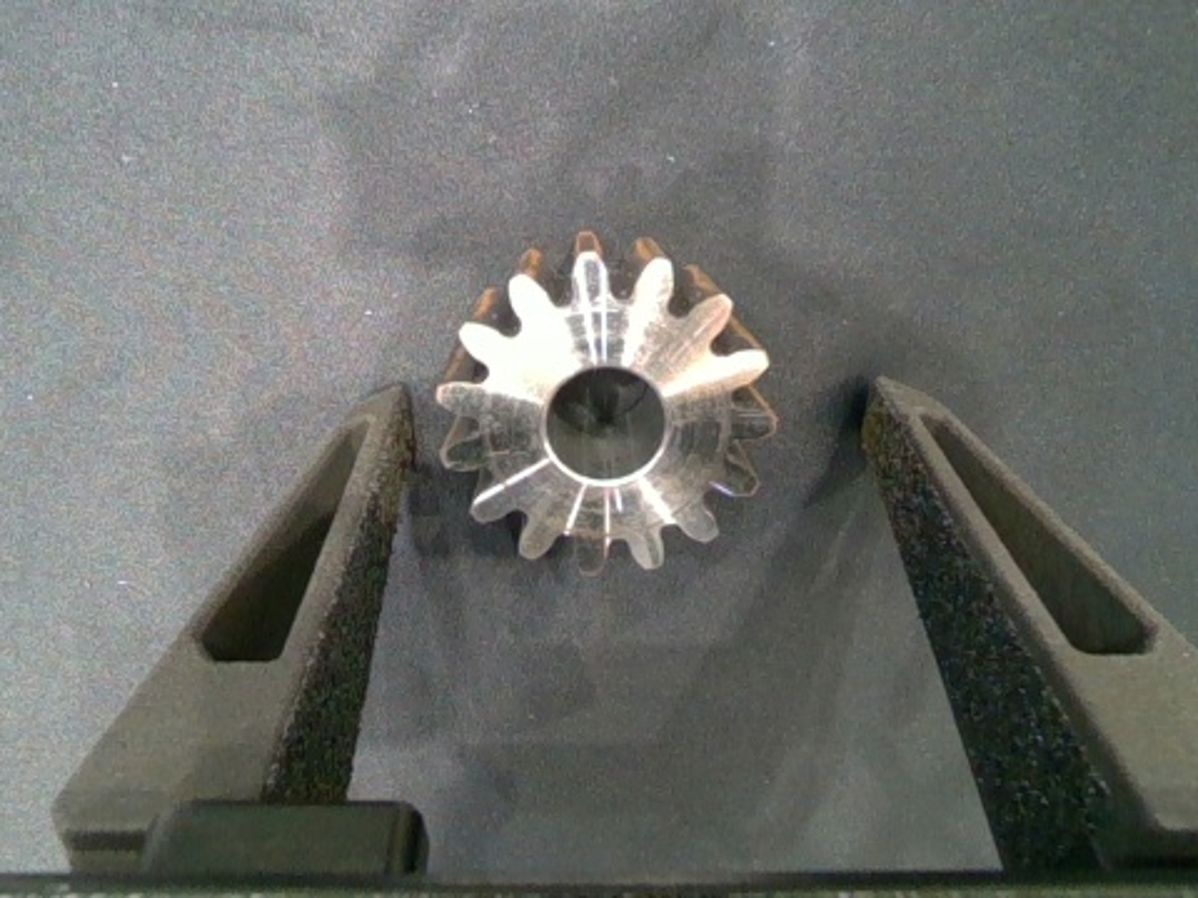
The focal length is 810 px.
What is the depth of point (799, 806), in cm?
14.8
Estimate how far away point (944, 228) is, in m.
0.111
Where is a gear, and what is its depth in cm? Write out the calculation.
Position in the image: (567, 450)
Edge pixels: (515, 509), (714, 286)
Size in pixels = sqrt((714 - 515)**2 + (509 - 286)**2) = 299 px
Real size ~ 4.1 cm
Distance from the camera = focal length * real size / size in pixels = 810 * 4.1 / 299 = 11.1 cm
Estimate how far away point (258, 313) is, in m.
0.118
